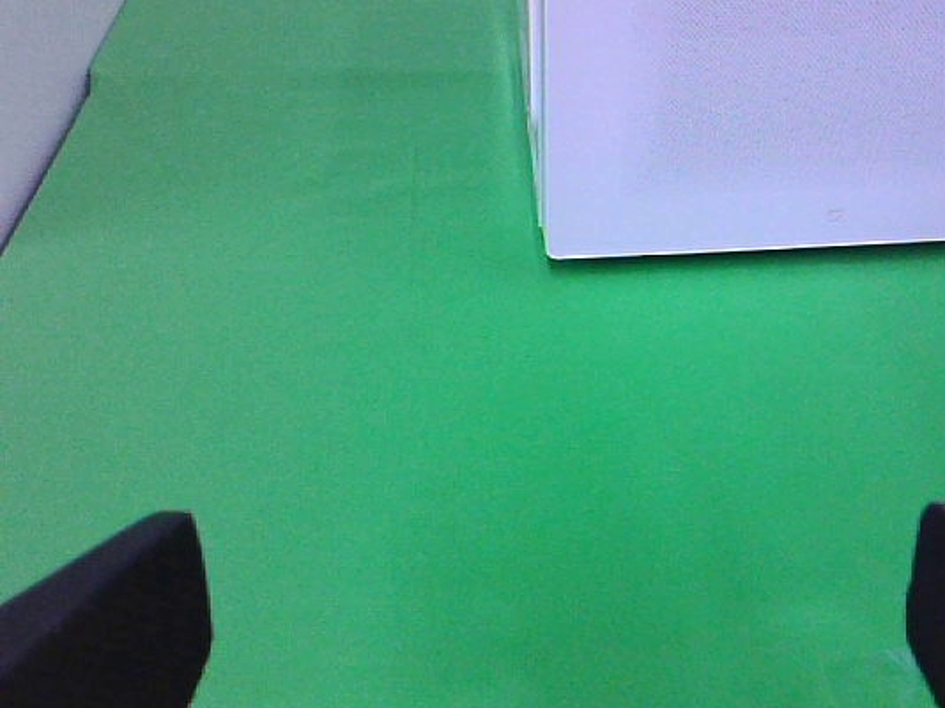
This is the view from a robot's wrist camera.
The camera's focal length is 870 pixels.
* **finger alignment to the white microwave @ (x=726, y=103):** Right: 9.4 centimeters / up: 2.6 centimeters.
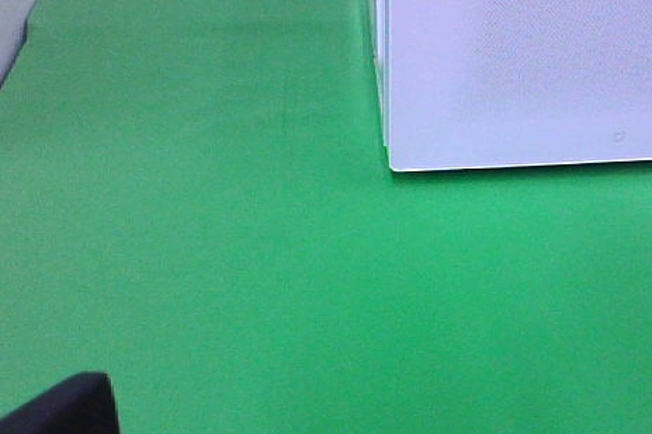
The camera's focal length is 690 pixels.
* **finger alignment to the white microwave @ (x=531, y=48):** Right: 9.4 centimeters / up: 2.6 centimeters.
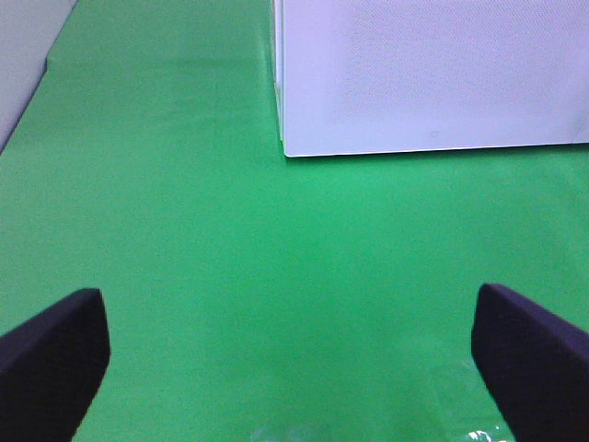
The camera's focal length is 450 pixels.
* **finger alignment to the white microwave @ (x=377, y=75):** Right: 9.4 centimeters / up: 2.6 centimeters.
